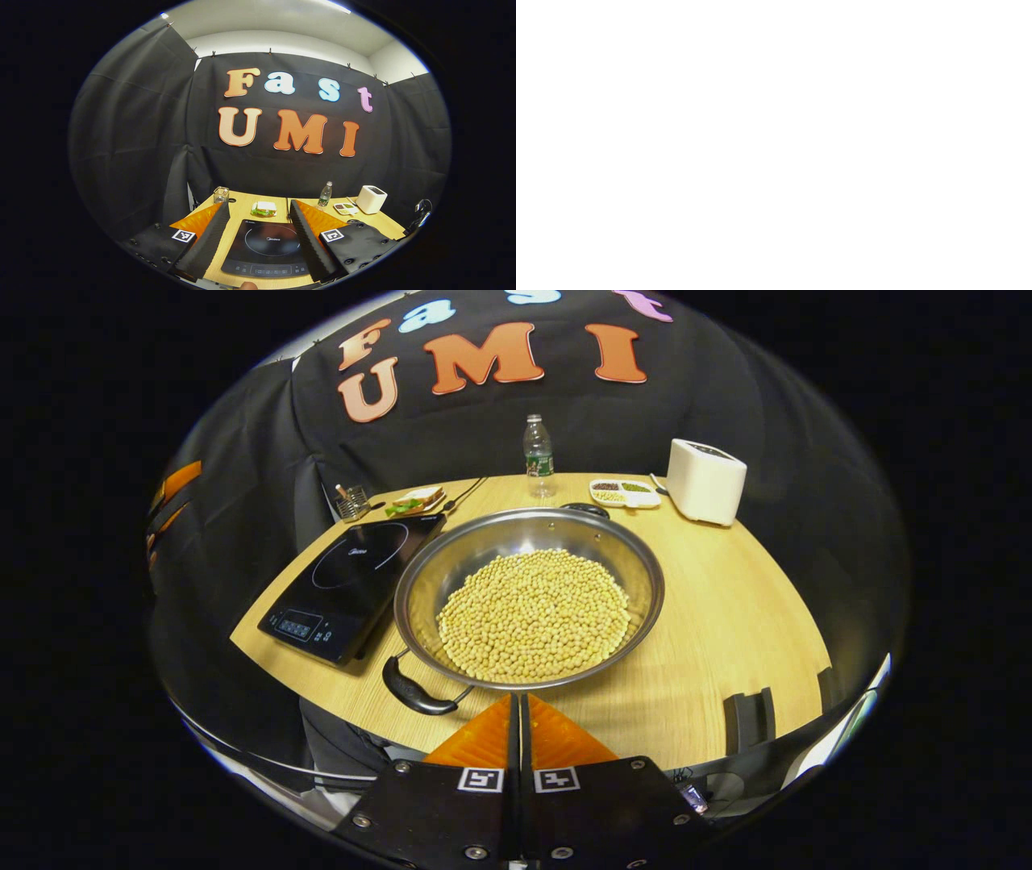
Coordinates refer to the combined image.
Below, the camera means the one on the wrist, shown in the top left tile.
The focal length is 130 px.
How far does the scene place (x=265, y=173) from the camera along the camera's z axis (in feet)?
2.78

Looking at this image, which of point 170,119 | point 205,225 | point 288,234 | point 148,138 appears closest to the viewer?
point 205,225

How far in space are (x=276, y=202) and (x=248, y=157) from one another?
372 mm

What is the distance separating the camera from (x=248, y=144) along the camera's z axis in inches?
33.61

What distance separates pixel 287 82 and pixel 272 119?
35.0 cm

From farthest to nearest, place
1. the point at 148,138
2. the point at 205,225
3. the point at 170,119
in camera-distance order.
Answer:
the point at 170,119
the point at 148,138
the point at 205,225

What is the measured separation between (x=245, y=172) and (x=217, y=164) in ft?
0.70

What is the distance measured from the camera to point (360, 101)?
740 mm

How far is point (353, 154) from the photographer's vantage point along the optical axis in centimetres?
76.2

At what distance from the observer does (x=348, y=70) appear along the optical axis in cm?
74.7

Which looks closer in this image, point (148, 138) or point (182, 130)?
point (148, 138)

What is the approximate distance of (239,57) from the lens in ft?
2.84

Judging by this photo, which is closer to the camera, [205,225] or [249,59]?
[205,225]

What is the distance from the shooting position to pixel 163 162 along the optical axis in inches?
26.81

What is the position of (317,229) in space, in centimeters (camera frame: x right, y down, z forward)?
(4.6, 7.4, 7.2)

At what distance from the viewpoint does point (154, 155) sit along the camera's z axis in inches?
23.99

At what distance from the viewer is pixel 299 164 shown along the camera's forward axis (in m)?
0.82

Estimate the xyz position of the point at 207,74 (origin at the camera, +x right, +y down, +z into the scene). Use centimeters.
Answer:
(-44.4, -69.5, 89.4)

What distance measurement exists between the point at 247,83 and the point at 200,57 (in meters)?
0.71

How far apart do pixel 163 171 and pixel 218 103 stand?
68.3 cm

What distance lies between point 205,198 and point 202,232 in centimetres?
105.6

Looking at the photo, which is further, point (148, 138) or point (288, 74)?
point (288, 74)

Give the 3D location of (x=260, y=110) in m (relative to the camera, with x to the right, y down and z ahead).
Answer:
(0.010, -0.274, 0.842)
